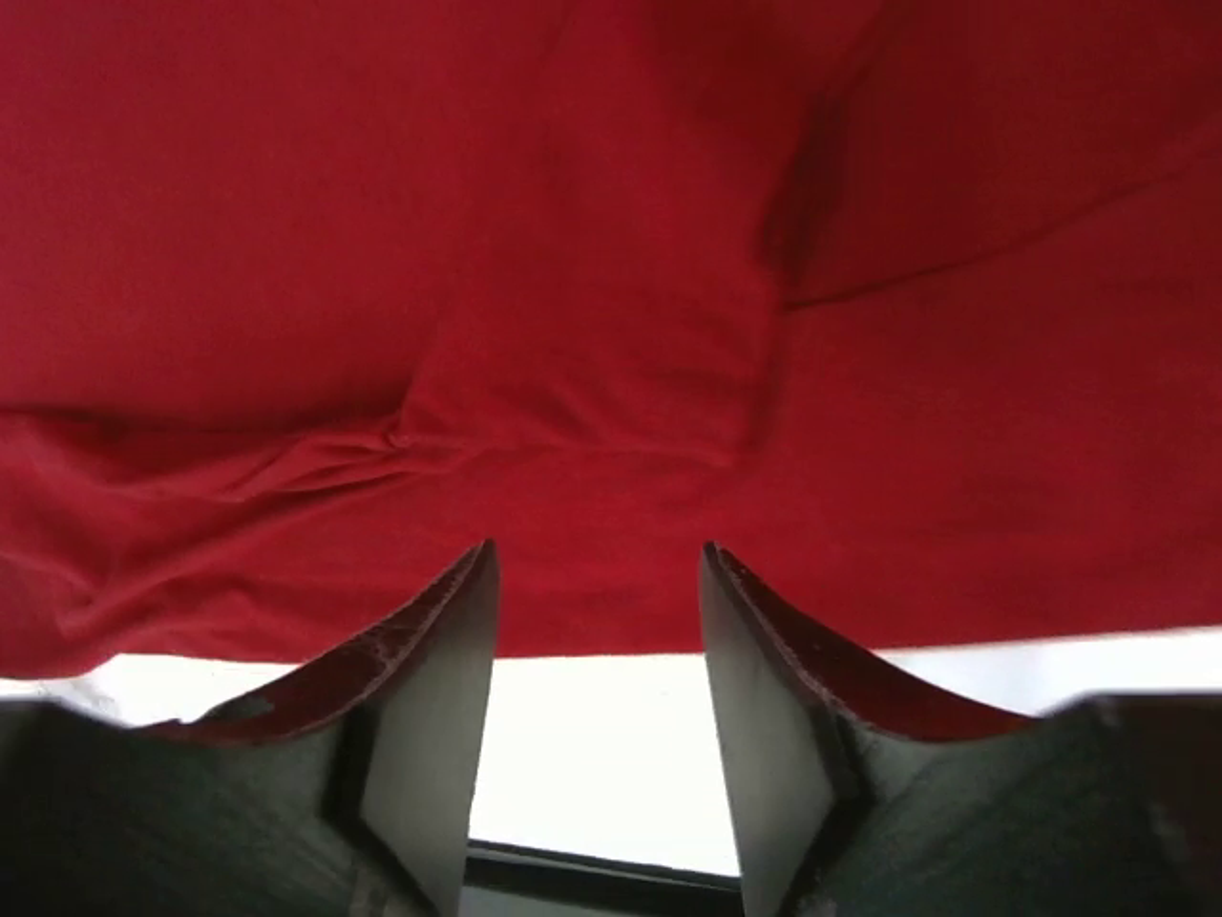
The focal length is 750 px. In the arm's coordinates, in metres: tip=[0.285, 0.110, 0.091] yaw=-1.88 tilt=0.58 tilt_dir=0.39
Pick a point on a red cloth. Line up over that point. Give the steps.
Red cloth: at (837, 291)
Where the gripper would land: (697, 435)
Error right in the image ≈ 0.033 m
Error up in the image ≈ 0.042 m
Image right, in the arm's axes = (cos(yaw), sin(yaw)) = (cos(-1.88), sin(-1.88)) = (-0.304, -0.953)
Image up, in the arm's axes = (-sin(yaw), cos(yaw)) = (0.953, -0.304)
Move = error right · image right + error up · image up = 0.033 · (-0.304, -0.953) + 0.042 · (0.953, -0.304) = (0.030, -0.044) m
Target = tip + move = (0.285, 0.110) + (0.030, -0.044) = (0.315, 0.066) m
Distance to move = √(0.030² + (-0.044)²) = 0.053 m
Lined up before the move (within 0.02 m)? 0.053 ≥ 0.02, so no
